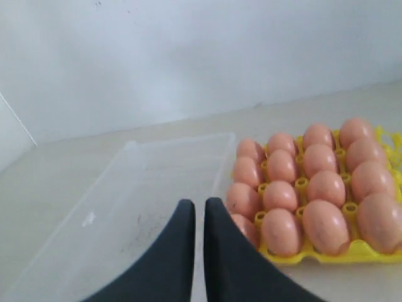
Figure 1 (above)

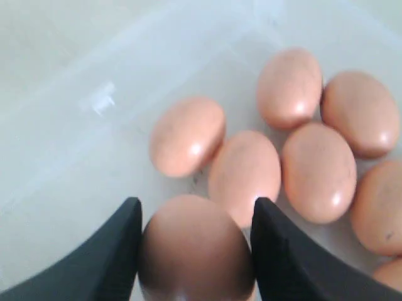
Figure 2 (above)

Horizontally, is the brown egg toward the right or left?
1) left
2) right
2
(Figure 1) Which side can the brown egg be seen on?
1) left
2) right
2
